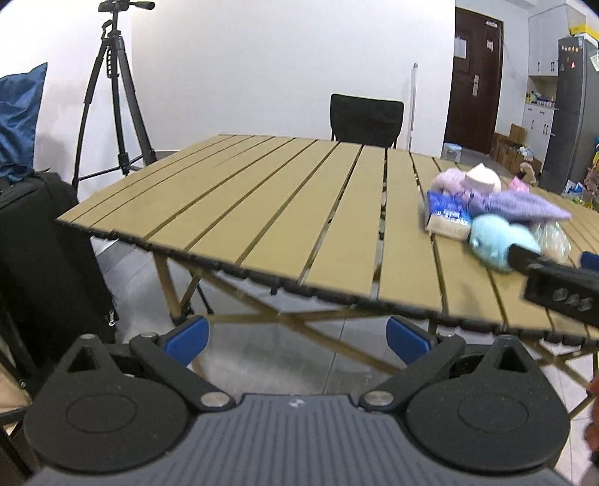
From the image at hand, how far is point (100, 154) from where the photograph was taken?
0.783 meters

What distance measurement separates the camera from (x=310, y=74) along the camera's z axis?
5.234 ft

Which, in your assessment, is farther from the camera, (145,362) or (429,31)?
(429,31)

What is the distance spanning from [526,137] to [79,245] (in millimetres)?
4648

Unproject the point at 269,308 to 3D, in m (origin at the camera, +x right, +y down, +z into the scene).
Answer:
(-0.035, 0.070, 0.331)

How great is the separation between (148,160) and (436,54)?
5.663 ft

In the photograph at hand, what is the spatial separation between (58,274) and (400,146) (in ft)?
6.160

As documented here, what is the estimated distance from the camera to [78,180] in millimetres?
652

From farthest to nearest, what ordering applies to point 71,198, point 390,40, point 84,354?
point 390,40 → point 71,198 → point 84,354

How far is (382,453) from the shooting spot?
4.2cm

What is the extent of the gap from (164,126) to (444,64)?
2.268 meters

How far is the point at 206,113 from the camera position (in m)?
1.947

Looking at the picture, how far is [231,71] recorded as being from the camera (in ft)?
5.627

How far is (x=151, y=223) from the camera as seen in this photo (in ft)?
0.986

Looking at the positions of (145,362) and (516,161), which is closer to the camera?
(145,362)

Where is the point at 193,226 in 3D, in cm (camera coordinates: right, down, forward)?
(-11.7, -2.7, 29.6)

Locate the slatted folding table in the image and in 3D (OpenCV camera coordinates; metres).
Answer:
(262, 220), at (-0.040, -0.033, 0.309)

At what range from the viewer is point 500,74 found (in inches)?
101.23
